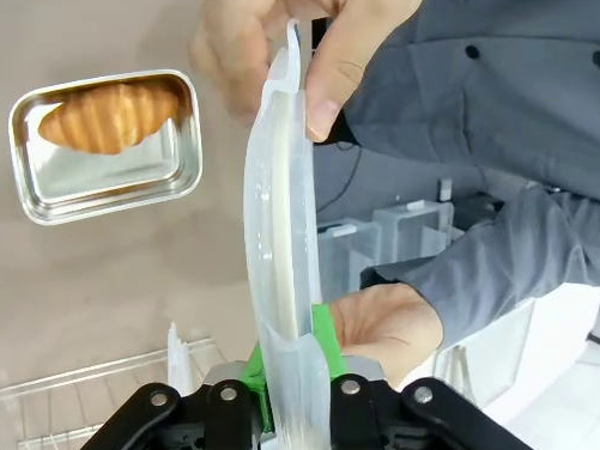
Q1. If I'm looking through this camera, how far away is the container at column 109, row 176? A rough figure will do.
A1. It's 0.43 meters away.

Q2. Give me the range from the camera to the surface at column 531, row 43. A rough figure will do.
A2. 0.38 meters from the camera.

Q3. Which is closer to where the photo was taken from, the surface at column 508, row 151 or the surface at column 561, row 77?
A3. The surface at column 561, row 77 is the nearer one.

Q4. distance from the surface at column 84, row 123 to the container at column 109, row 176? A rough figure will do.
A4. About 0.07 meters, straight-line.

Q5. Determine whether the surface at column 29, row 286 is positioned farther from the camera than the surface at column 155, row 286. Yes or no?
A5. no

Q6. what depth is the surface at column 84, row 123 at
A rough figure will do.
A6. Estimated at 0.39 meters.

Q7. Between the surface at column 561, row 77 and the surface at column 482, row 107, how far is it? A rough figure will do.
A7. That's roughly 0.11 meters.

